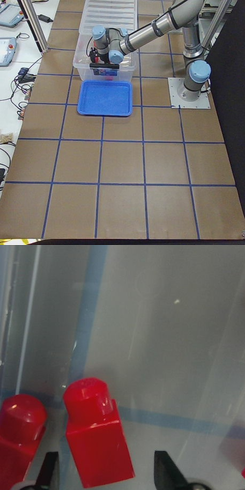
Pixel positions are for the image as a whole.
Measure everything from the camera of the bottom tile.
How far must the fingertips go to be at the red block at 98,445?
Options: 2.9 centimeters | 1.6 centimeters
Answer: 2.9 centimeters
